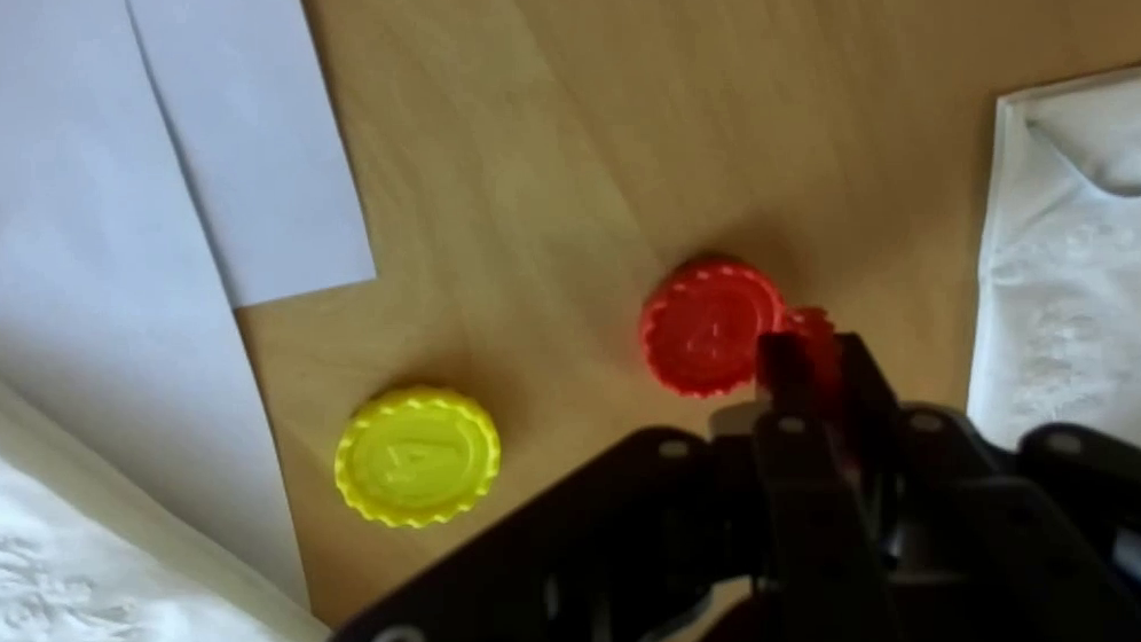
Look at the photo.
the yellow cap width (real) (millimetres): 31
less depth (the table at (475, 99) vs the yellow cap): table
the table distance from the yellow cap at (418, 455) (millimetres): 71
